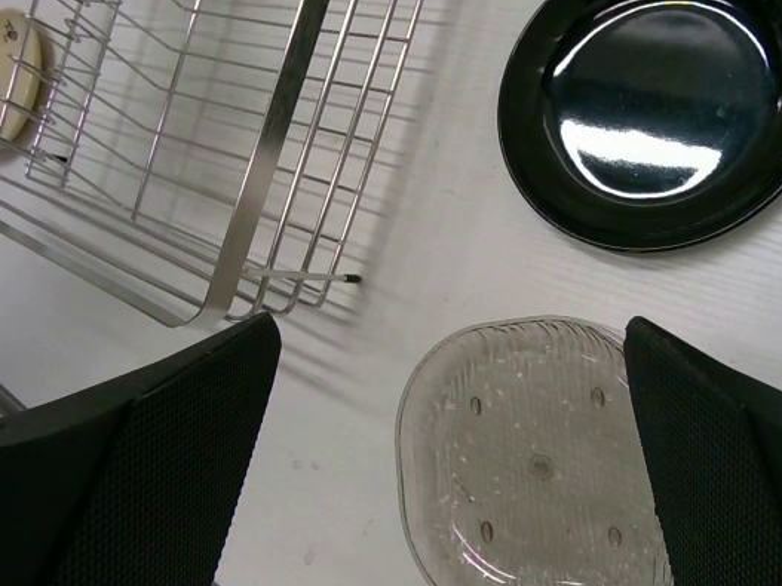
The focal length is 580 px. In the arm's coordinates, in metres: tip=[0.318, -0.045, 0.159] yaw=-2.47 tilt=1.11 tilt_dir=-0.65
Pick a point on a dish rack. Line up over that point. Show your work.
Dish rack: at (226, 37)
Where the gripper would land: (596, 344)
Gap right in the image ≈ -0.280 m
Gap up in the image ≈ 0.233 m
Image right, in the arm's axes = (cos(yaw), sin(yaw)) = (cos(-2.47), sin(-2.47)) = (-0.783, -0.622)
Image up, in the arm's axes = (-sin(yaw), cos(yaw)) = (0.622, -0.783)
Move = gap right × image right + gap up × image up = -0.280 × (-0.783, -0.622) + 0.233 × (0.622, -0.783) = (0.364, -0.008) m
Target = tip + move = (0.318, -0.045) + (0.364, -0.008) = (0.682, -0.053) m
Distance to move = √(0.364² + (-0.008)²) = 0.364 m
Lined up already (within 0.02 m)? 0.364 ≥ 0.02, so no
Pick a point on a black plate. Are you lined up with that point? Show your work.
Black plate: at (668, 86)
Where the gripper would land: (596, 344)
Gap right in the image ≈ 0.039 m
Gap up in the image ≈ 0.120 m
Image right, in the arm's axes = (cos(yaw), sin(yaw)) = (cos(-2.47), sin(-2.47)) = (-0.783, -0.622)
Image up, in the arm's axes = (-sin(yaw), cos(yaw)) = (0.622, -0.783)
Move = gap right × image right + gap up × image up = 0.039 × (-0.783, -0.622) + 0.120 × (0.622, -0.783) = (0.044, -0.118) m
Target = tip + move = (0.318, -0.045) + (0.044, -0.118) = (0.362, -0.163) m
Distance to move = √(0.044² + (-0.118)²) = 0.126 m
Lined up (within 0.02 m)? 0.126 ≥ 0.02, so no
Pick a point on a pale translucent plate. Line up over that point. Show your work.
Pale translucent plate: at (526, 497)
Where the gripper would land: (596, 344)
Gap right in the image ≈ -0.041 m
Gap up in the image ≈ -0.075 m
Image right, in the arm's axes = (cos(yaw), sin(yaw)) = (cos(-2.47), sin(-2.47)) = (-0.783, -0.622)
Image up, in the arm's axes = (-sin(yaw), cos(yaw)) = (0.622, -0.783)
Move = gap right × image right + gap up × image up = -0.041 × (-0.783, -0.622) + (-0.075) × (0.622, -0.783) = (-0.015, 0.084) m
Target = tip + move = (0.318, -0.045) + (-0.015, 0.084) = (0.303, 0.039) m
Distance to move = √((-0.015)² + 0.084²) = 0.085 m
Lined up already (within 0.02 m)? 0.085 ≥ 0.02, so no
